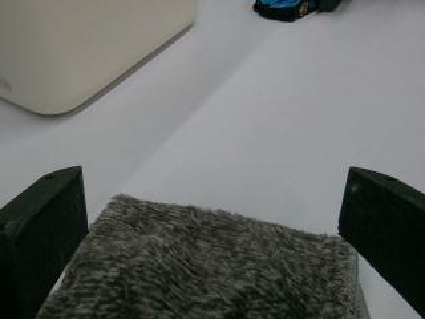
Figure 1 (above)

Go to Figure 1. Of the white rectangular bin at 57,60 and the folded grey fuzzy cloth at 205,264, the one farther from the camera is the white rectangular bin.
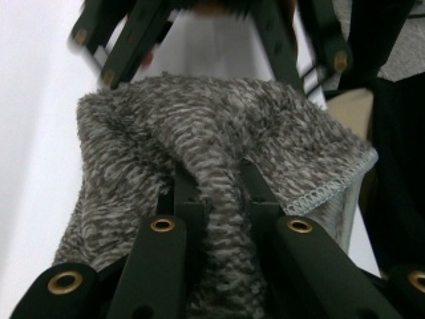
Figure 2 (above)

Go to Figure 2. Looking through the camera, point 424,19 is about 111.8 centimeters away.
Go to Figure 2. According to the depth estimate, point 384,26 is 37.5 centimeters from the camera.
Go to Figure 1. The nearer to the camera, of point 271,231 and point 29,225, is point 29,225.
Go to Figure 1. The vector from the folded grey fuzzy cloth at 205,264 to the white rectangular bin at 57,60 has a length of 17.9 centimeters.
